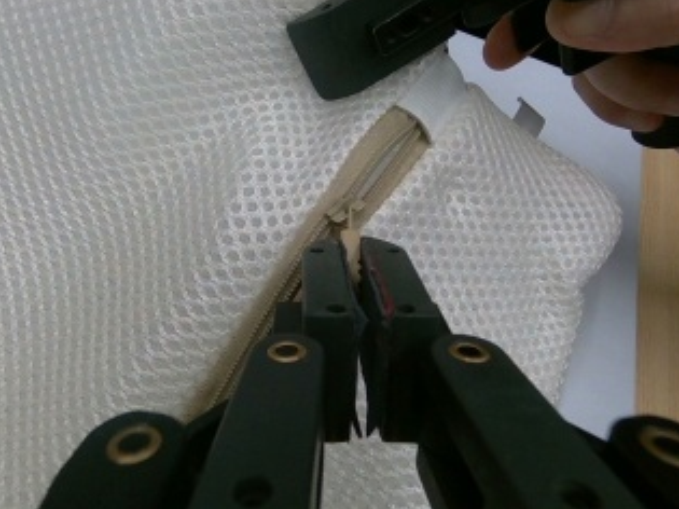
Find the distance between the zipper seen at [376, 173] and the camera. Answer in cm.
Around 14.4 cm.
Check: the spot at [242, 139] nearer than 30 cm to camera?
Yep.
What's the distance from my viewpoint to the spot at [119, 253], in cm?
Around 13.2 cm.
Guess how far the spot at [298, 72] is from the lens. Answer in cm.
Around 14.6 cm.
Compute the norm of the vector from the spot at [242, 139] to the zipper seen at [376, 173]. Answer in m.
Around 0.042 m.
